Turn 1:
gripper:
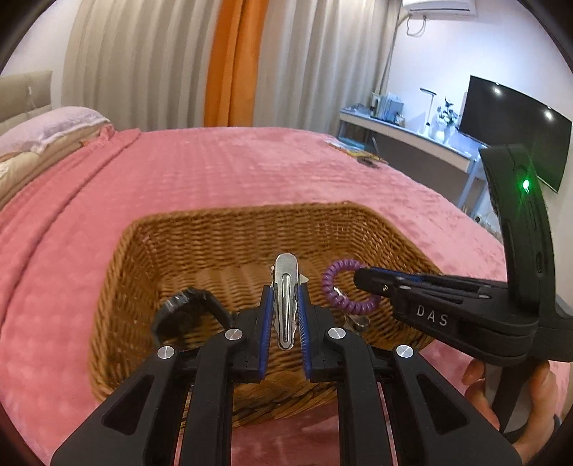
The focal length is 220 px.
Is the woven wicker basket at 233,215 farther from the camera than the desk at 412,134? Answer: No.
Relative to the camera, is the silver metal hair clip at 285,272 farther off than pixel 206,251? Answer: No.
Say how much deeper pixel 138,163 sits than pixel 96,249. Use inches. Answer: 11.0
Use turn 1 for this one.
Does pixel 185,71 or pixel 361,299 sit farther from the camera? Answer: pixel 185,71
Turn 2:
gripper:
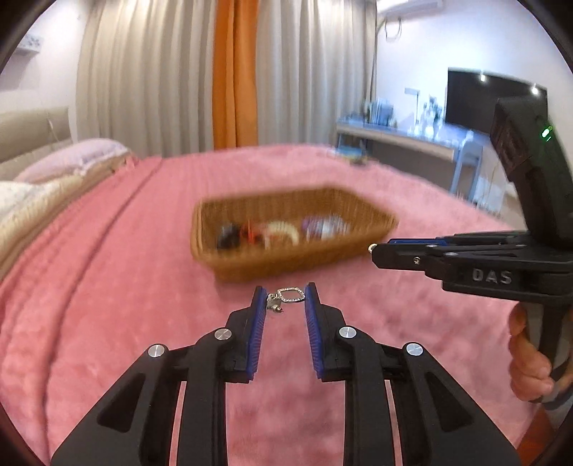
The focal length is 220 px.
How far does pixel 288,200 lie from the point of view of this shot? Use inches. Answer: 16.1
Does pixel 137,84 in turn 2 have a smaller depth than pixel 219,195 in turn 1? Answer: No.
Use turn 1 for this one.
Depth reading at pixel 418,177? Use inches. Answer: 60.4
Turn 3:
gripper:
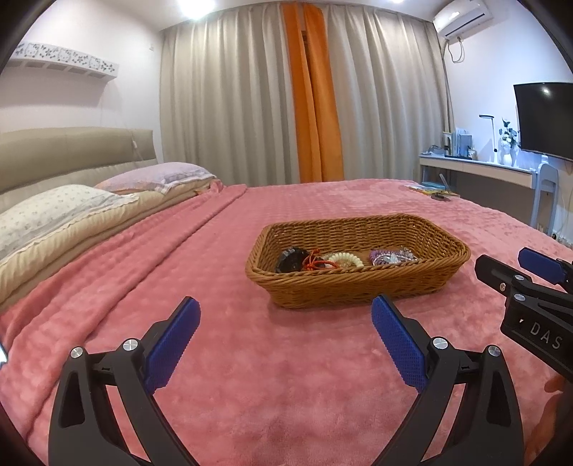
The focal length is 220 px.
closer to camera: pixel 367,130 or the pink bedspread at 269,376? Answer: pink bedspread at 269,376
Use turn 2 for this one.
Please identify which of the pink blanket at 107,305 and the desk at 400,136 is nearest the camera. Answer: pink blanket
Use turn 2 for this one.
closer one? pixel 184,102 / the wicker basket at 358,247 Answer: wicker basket at 358,247
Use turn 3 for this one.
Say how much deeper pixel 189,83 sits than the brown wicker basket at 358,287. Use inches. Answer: 57.3
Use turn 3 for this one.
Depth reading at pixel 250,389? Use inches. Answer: 6.0
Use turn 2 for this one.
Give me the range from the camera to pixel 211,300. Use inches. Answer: 9.6
